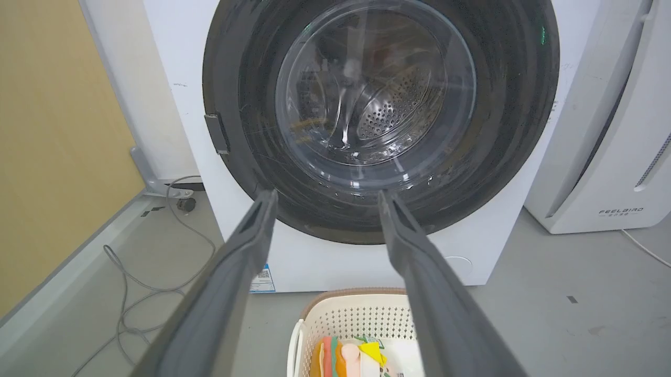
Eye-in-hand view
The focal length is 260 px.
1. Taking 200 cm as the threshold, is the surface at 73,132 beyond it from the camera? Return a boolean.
False
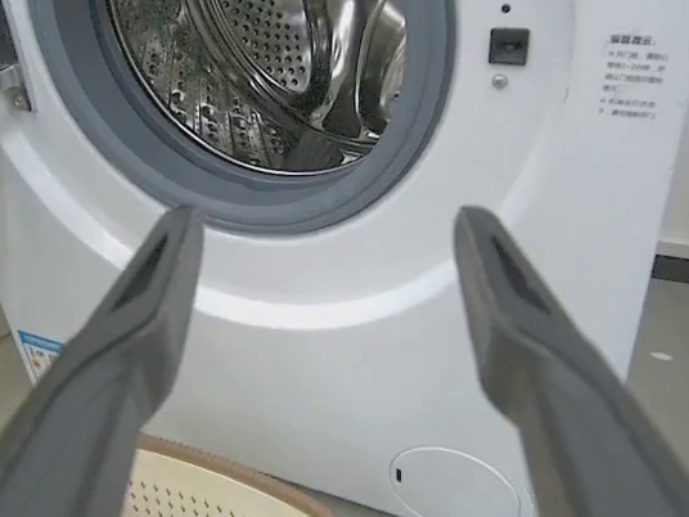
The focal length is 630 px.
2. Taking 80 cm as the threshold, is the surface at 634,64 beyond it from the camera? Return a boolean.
False
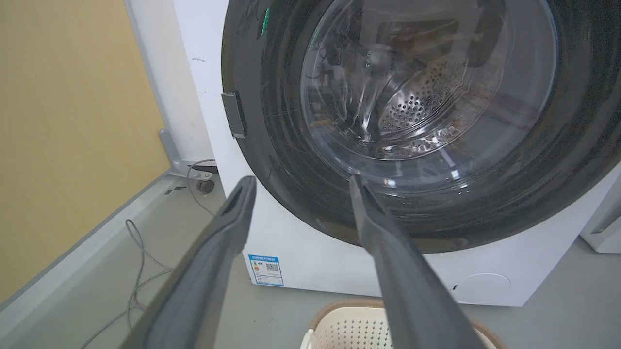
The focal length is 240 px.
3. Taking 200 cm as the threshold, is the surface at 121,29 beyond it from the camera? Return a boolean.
False
